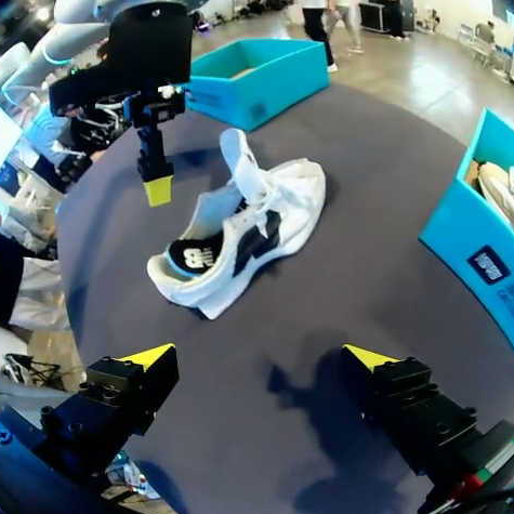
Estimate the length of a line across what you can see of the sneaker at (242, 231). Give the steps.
Real size ≈ 13.9 cm
Endpoints: (196, 205), (284, 256)
Apparent size = √((284 - 196)² + (256 - 205)²) = 102 px
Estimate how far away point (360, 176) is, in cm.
34.5
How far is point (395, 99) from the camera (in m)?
0.404
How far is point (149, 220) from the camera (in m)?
0.436
